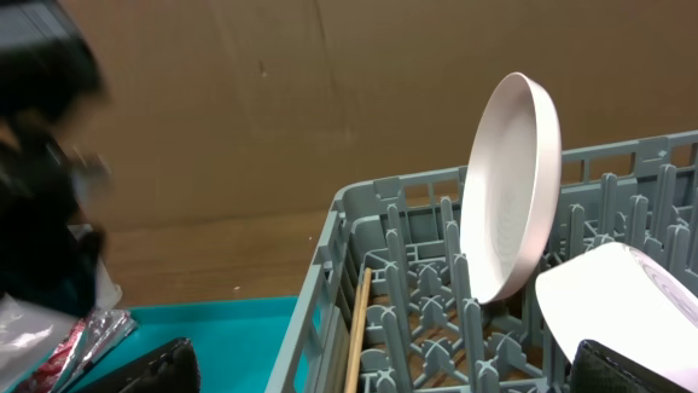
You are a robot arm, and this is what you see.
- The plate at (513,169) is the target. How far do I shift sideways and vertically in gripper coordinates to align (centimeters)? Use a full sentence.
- The sideways and vertical offset from the gripper's axis to the plate at (513,169) is 11.0cm right and 3.2cm down.
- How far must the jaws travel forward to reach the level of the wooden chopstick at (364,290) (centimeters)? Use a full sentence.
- The forward distance from the fingertips along the gripper's pointing direction to the wooden chopstick at (364,290) is 24.1cm.
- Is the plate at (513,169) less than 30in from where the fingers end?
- Yes.
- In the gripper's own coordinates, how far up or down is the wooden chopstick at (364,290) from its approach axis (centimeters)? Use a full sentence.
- In the gripper's frame, the vertical correction needed to align with the wooden chopstick at (364,290) is 15.0cm down.
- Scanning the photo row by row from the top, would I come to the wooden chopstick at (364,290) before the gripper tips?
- Yes.
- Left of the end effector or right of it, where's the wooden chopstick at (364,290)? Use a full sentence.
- To bring the tool in line with the wooden chopstick at (364,290), nudge it left.
